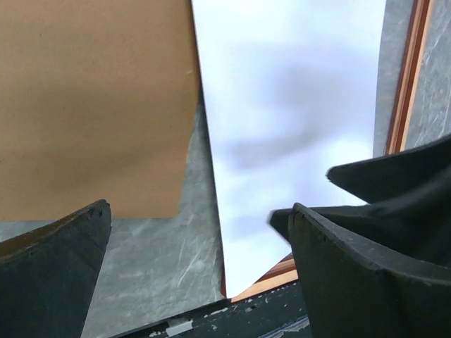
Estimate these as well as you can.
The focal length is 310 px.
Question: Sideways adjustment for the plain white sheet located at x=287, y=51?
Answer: right by 83 millimeters

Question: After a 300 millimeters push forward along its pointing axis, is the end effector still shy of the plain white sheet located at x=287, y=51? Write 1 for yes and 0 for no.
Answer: 0

